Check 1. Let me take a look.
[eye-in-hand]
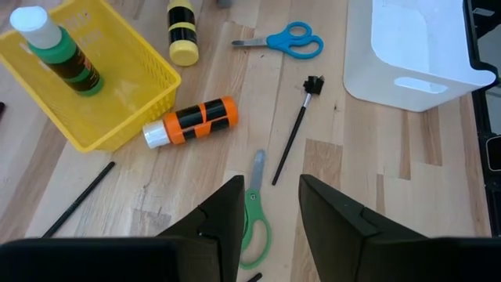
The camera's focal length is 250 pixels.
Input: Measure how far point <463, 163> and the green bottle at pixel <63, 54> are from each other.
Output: The distance is about 18.2 inches.
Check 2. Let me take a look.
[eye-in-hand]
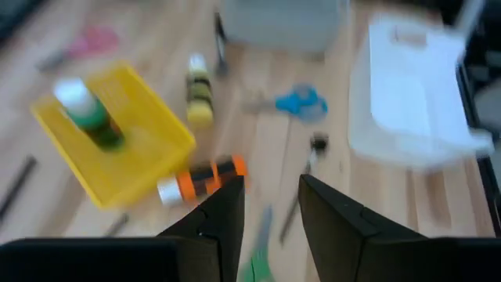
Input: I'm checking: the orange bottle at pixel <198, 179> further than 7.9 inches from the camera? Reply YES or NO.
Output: YES
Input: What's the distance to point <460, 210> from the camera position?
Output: Point <460, 210> sits about 12.7 inches away.
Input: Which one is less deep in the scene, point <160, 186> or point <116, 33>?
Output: Going with point <160, 186>.
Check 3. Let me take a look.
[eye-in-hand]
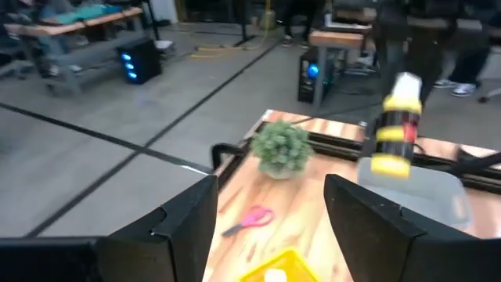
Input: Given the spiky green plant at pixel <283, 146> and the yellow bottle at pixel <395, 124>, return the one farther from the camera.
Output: The spiky green plant is deeper.
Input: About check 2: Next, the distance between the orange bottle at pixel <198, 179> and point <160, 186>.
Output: Roughly 1.6 inches in a straight line.
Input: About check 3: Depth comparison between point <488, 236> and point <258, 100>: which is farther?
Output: Point <258, 100>, by depth.
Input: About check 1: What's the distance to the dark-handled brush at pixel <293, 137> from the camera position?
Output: 11.8 inches.
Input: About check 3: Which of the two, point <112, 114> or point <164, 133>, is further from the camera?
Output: Point <112, 114>, I'd say.
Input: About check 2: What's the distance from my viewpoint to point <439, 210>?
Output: 12.6 inches, roughly.
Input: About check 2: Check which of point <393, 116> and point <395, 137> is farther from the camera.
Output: Point <393, 116> lies farther out.
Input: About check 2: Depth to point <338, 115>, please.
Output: Somewhere near 14.8 inches.
